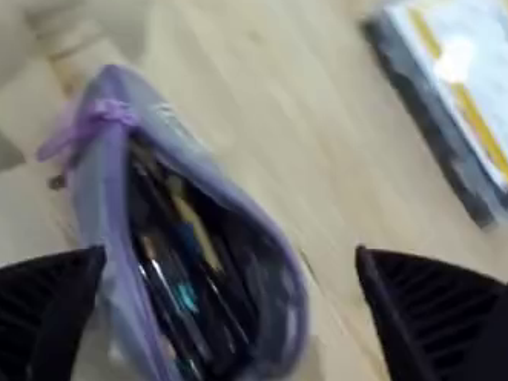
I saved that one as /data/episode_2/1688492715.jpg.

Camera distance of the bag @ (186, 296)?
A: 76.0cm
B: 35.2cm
B
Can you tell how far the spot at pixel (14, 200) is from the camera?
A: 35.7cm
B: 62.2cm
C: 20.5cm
A
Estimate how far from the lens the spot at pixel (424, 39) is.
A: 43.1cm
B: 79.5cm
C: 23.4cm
A
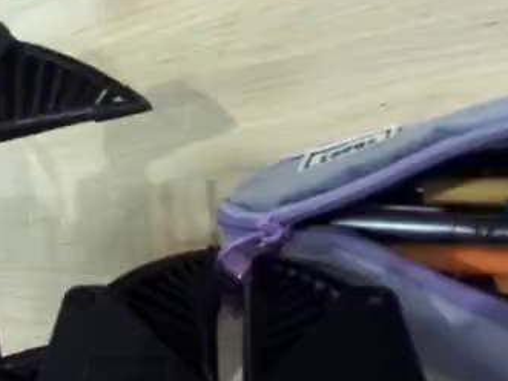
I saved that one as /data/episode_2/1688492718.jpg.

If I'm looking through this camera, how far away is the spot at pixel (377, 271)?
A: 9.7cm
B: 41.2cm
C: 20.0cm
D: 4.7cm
C
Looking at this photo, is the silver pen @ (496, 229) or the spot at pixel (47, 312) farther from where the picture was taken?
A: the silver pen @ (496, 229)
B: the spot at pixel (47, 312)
B
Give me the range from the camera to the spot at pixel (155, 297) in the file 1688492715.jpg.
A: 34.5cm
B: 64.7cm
A
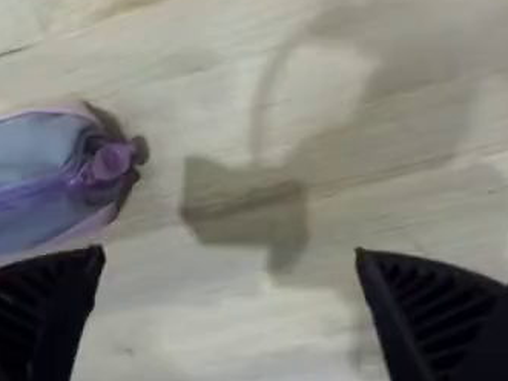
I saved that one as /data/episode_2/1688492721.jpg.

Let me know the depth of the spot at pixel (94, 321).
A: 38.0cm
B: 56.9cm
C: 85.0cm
A
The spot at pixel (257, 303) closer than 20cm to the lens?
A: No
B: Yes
A
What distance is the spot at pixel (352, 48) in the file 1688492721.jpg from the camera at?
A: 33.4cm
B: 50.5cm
A
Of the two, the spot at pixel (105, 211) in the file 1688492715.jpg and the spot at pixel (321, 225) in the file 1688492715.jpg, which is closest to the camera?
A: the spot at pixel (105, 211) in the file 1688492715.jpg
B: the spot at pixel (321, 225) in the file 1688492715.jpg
A
